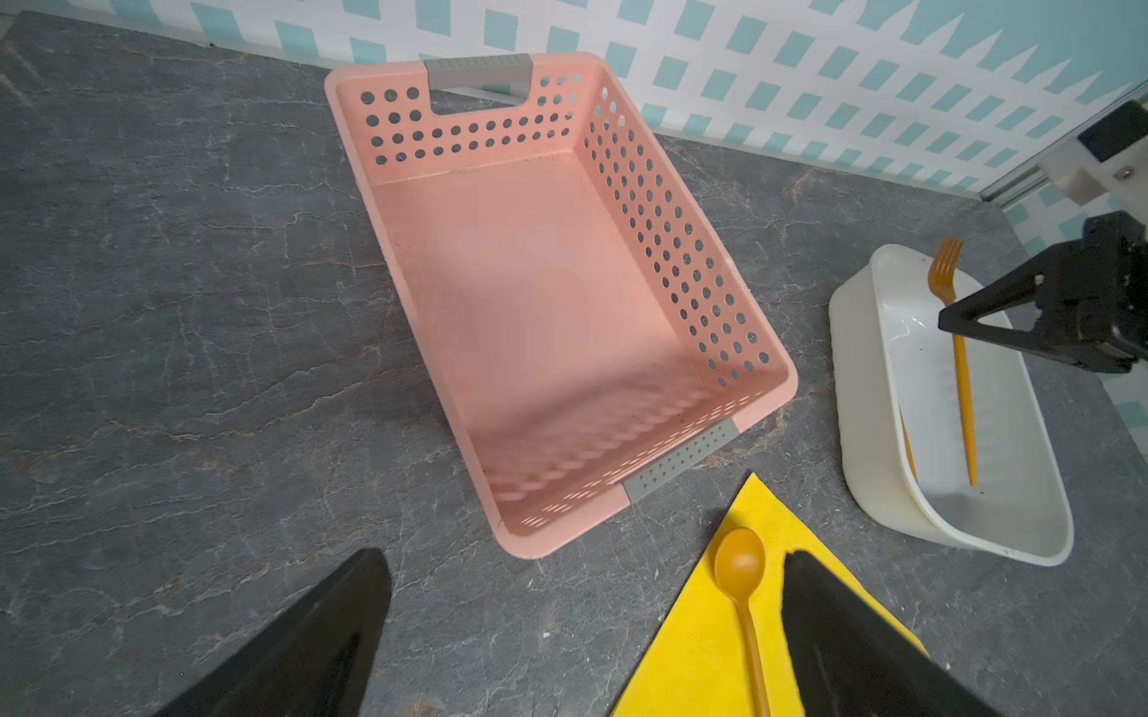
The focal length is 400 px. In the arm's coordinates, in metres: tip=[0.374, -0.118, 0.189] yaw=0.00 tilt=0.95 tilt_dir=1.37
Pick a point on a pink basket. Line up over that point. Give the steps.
Pink basket: at (600, 345)
Where the gripper would land: (499, 564)
Gap right in the picture ≈ 0.066 m
Gap up in the picture ≈ 0.146 m
Picture right, in the arm's axes = (cos(yaw), sin(yaw)) = (cos(0.00), sin(0.00)) = (1.000, 0.000)
Picture up, in the arm's axes = (-sin(yaw), cos(yaw)) = (0.000, 1.000)
Move = gap right × picture right + gap up × picture up = 0.066 × (1.000, 0.000) + 0.146 × (0.000, 1.000) = (0.066, 0.146) m
Goal = tip + move = (0.374, -0.118) + (0.066, 0.146) = (0.440, 0.028) m
Length of the move = √(0.066² + 0.146²) = 0.160 m
Already lined up (within 0.02 m)? 0.160 ≥ 0.02, so no
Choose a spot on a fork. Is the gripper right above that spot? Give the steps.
Fork: at (942, 270)
Where the gripper would land: (499, 564)
Gap right in the picture ≈ 0.316 m
Gap up in the picture ≈ 0.191 m
Picture right, in the arm's axes = (cos(yaw), sin(yaw)) = (cos(0.00), sin(0.00)) = (1.000, 0.000)
Picture up, in the arm's axes = (-sin(yaw), cos(yaw)) = (0.000, 1.000)
Move = gap right × picture right + gap up × picture up = 0.316 × (1.000, 0.000) + 0.191 × (0.000, 1.000) = (0.316, 0.191) m
Goal = tip + move = (0.374, -0.118) + (0.316, 0.191) = (0.690, 0.073) m
Length of the move = √(0.316² + 0.191²) = 0.369 m
Lined up (within 0.02 m)? 0.369 ≥ 0.02, so no
